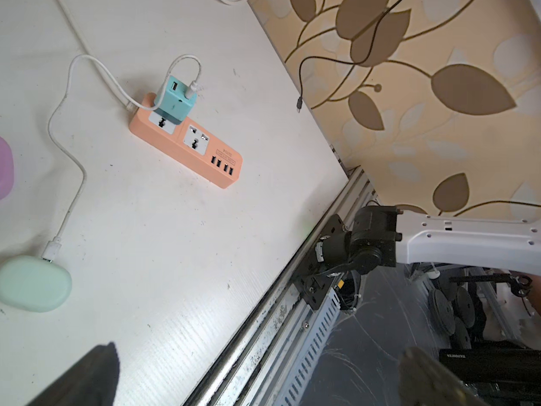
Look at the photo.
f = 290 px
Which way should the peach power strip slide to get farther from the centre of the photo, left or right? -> left
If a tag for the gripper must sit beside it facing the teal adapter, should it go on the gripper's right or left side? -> left
